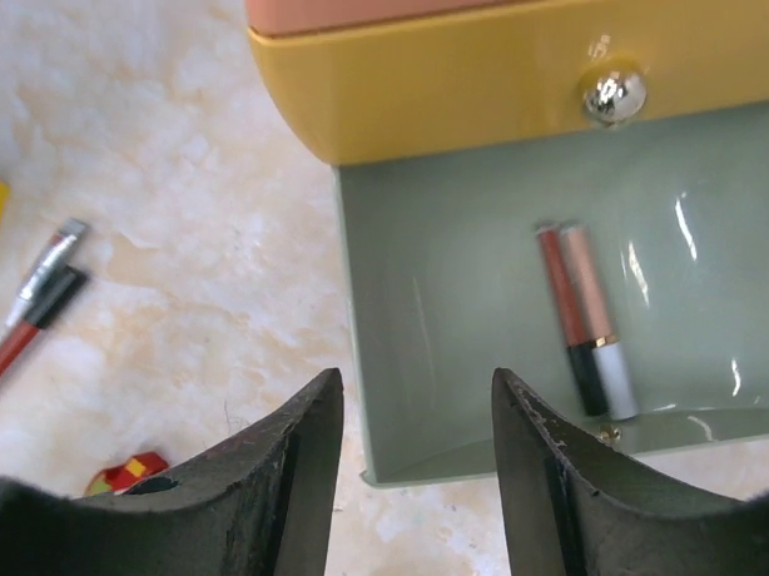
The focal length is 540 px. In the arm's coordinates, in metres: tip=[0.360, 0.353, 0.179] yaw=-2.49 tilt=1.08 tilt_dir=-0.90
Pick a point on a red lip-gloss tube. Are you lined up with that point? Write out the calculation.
Red lip-gloss tube: at (68, 282)
Spot straight below the gripper: (431, 398)
Offset right in the picture ≈ -0.211 m
Offset up in the picture ≈ 0.066 m
Picture right, in the arm's axes = (cos(yaw), sin(yaw)) = (cos(-2.49), sin(-2.49)) = (-0.795, -0.606)
Picture up, in the arm's axes = (-sin(yaw), cos(yaw)) = (0.606, -0.795)
Move = offset right × picture right + offset up × picture up = -0.211 × (-0.795, -0.606) + 0.066 × (0.606, -0.795) = (0.208, 0.075) m
New position = tip + move = (0.360, 0.353) + (0.208, 0.075) = (0.568, 0.428) m
Distance to move = √(0.208² + 0.075²) = 0.221 m
Lined up (within 0.02 m)? 0.221 ≥ 0.02, so no
